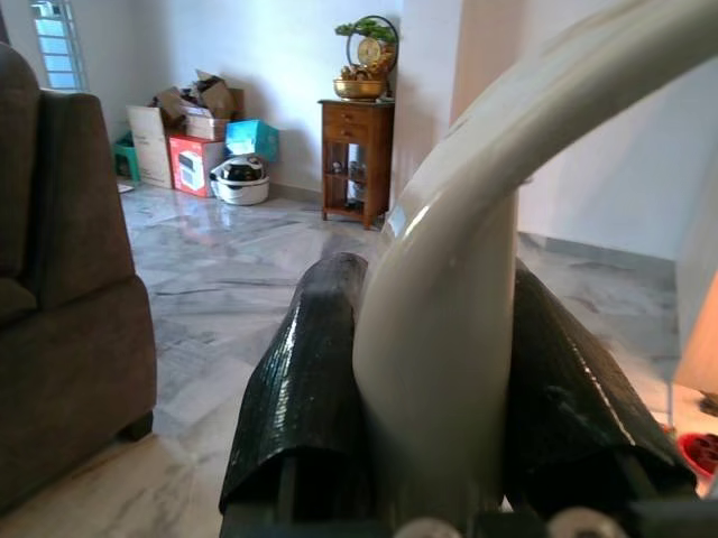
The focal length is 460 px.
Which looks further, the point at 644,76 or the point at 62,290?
the point at 62,290

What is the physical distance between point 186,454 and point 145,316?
36.0cm

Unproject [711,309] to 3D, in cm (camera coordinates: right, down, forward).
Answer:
(91.1, 12.2, 116.9)

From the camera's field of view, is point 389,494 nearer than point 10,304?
Yes

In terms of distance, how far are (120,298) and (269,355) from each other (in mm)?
961

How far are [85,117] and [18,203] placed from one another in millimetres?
191

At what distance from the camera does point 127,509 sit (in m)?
0.93

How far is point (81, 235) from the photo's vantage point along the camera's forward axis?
0.84m

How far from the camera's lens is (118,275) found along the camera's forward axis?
0.91 meters

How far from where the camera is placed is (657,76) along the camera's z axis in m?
0.06

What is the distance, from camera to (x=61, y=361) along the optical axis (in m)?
0.84

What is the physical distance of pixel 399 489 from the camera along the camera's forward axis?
61mm

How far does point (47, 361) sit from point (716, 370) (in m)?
1.56

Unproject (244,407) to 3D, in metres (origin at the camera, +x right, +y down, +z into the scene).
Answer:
(-0.016, 0.021, 0.065)

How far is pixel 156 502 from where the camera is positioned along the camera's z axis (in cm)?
94.2

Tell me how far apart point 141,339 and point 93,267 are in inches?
7.42

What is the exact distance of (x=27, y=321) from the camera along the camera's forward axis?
0.79 meters

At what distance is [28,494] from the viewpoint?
0.95m

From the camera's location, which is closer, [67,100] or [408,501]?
[408,501]

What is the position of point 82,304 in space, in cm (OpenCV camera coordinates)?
(-52.3, 7.9, 85.6)
